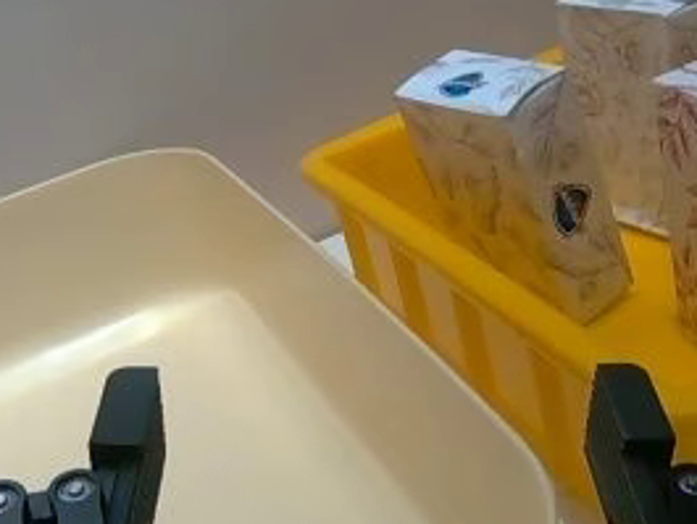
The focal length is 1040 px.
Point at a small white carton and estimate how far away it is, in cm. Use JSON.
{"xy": [493, 119], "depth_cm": 34.8}
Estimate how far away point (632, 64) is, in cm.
40.9
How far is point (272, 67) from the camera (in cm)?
49.6
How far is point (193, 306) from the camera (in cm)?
48.0
